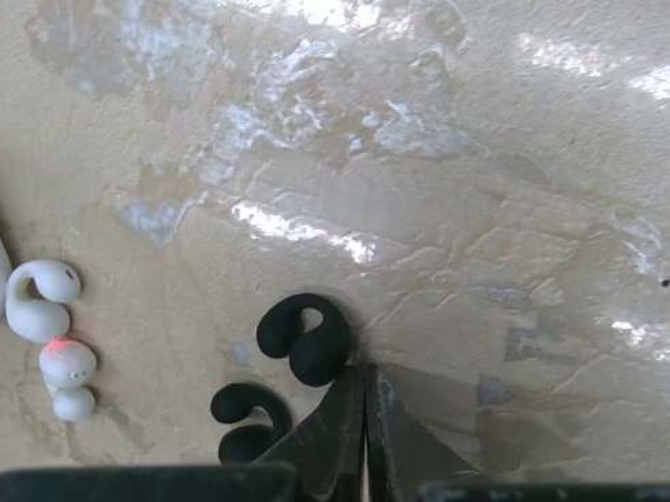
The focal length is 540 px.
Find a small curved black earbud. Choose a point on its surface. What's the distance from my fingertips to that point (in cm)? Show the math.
Where the fingertips would meet: at (366, 378), depth ≈ 14.9 cm
Small curved black earbud: at (319, 352), depth ≈ 14.6 cm
Forward = object depth - fingertip depth = 14.6 - 14.9 = -0.3 cm
Right of the fingertips ≈ -1.2 cm
Down from the fingertips ≈ -0.7 cm
Total distance = √(forward² + right² + down²) = √((-0.3)² + (-1.2)² + (-0.7)²) = 1.4 cm
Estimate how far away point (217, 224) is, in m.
0.153
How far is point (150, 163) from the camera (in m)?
0.154
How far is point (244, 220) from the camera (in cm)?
15.0
